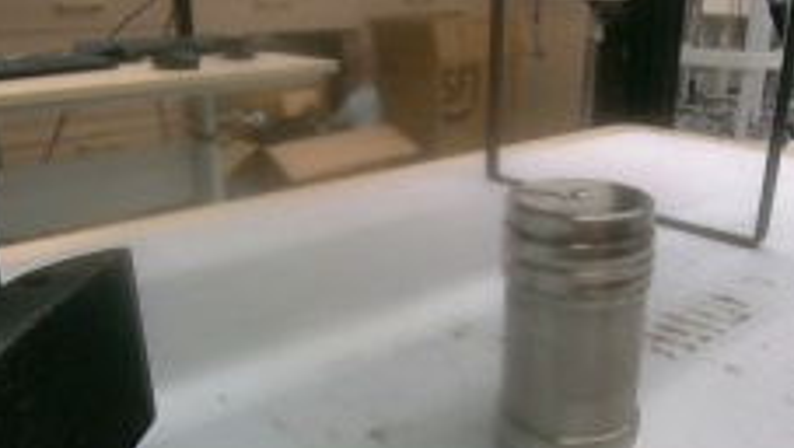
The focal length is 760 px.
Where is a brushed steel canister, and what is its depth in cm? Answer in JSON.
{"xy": [578, 239], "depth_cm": 19.0}
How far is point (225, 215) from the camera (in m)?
0.46
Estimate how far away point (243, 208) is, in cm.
46.9
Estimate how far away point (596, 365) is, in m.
0.20
